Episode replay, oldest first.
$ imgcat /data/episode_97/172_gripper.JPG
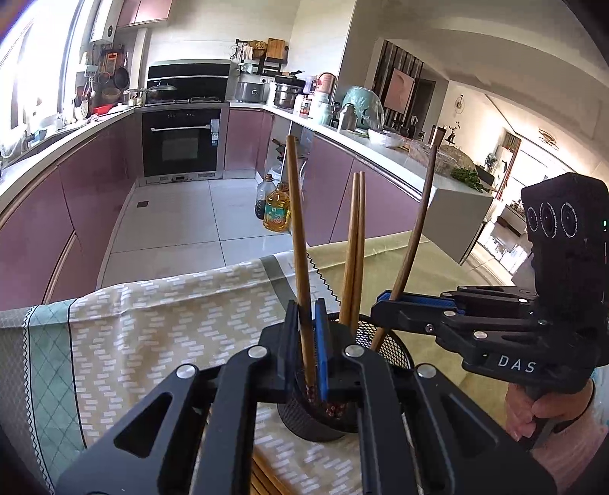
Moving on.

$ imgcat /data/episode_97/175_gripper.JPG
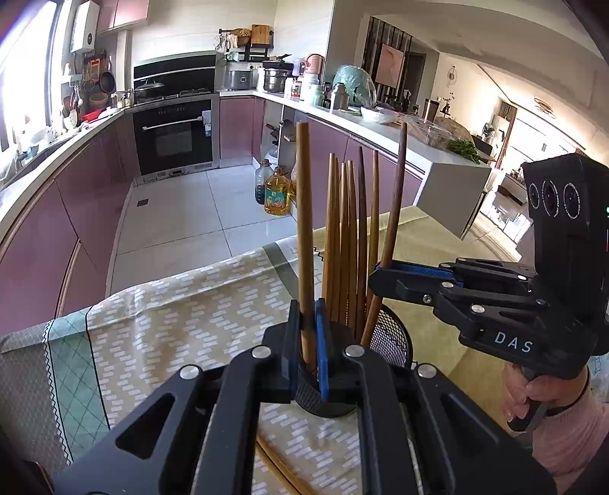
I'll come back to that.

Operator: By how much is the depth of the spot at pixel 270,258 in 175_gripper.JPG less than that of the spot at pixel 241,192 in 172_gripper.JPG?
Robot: 1753 mm
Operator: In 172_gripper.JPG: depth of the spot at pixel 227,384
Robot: 61 mm
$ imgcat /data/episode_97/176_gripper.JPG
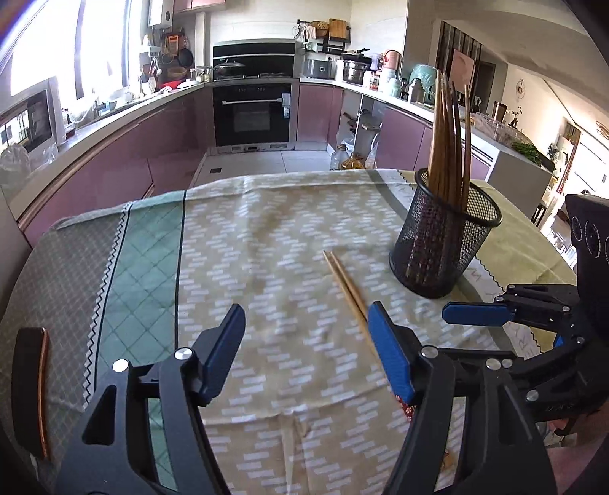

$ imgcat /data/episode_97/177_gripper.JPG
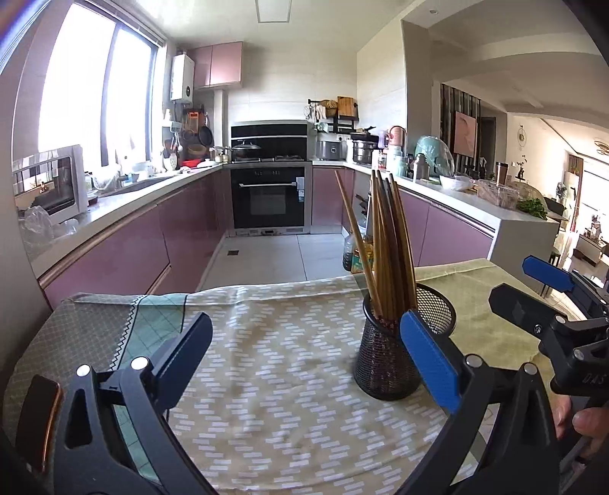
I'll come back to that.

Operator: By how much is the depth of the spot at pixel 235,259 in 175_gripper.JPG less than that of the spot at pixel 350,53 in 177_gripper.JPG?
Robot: 1915 mm
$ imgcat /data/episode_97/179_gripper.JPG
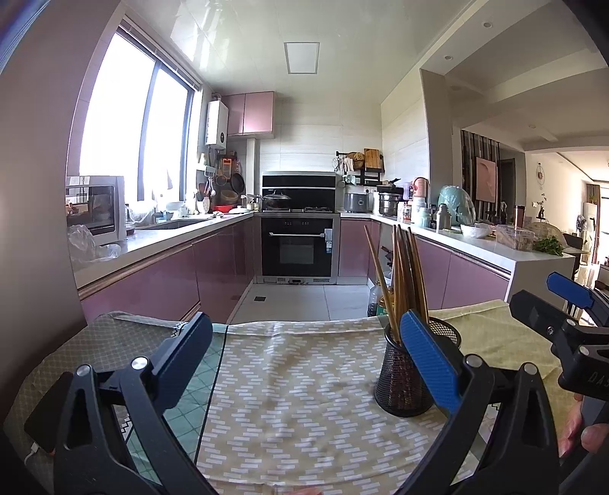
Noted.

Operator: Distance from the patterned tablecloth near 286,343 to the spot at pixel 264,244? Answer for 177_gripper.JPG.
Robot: 2085 mm
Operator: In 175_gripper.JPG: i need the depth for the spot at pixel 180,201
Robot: 1696 mm
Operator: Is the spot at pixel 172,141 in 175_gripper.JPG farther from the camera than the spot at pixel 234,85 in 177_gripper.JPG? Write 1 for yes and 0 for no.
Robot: 0
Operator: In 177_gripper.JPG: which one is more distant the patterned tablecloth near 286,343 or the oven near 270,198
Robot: the oven
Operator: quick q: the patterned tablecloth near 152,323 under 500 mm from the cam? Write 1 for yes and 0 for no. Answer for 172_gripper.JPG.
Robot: 1
